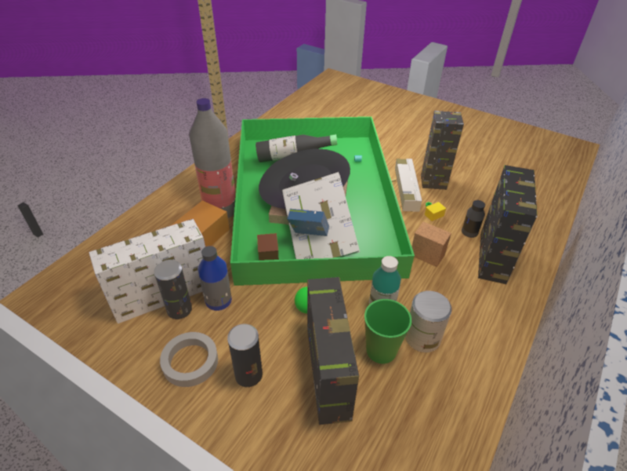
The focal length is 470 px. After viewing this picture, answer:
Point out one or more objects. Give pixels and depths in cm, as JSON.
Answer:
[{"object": "block", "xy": [435, 211], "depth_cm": 122.0}, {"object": "box", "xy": [441, 149], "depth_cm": 124.2}]

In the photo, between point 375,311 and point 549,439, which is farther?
point 375,311

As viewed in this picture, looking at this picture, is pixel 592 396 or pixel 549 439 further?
pixel 549 439

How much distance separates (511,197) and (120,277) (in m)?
0.799

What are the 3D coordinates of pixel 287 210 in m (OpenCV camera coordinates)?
(-0.064, -0.060, 1.156)

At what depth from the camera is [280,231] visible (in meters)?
1.193

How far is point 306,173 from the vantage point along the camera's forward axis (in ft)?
4.221

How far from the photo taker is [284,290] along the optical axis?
106.0 cm

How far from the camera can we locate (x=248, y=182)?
1.338 m

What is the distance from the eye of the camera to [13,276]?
226.1 centimetres

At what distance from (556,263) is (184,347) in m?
0.870

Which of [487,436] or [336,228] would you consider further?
[336,228]

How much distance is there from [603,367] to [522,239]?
2.060 ft

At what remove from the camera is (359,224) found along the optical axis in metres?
1.218

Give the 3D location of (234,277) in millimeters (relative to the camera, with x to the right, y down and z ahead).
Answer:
(-174, 93, 1048)

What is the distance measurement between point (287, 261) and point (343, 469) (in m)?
0.422

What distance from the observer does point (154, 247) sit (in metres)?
0.933

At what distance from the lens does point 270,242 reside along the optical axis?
3.664ft
